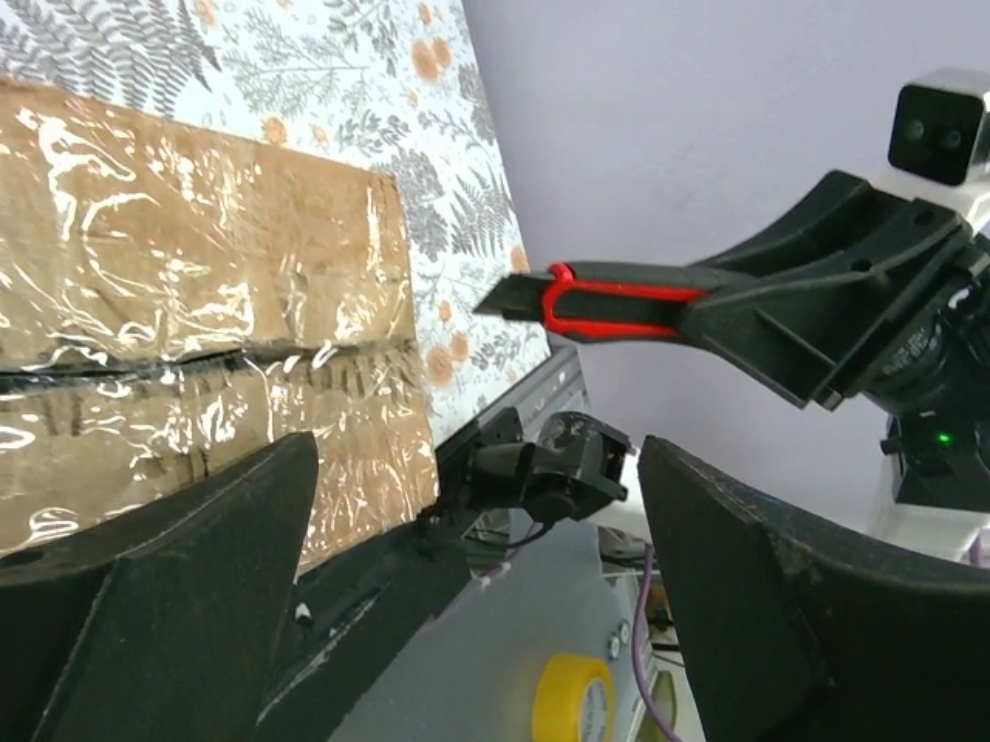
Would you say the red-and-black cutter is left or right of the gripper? Right
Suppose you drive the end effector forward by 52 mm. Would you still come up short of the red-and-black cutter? Yes
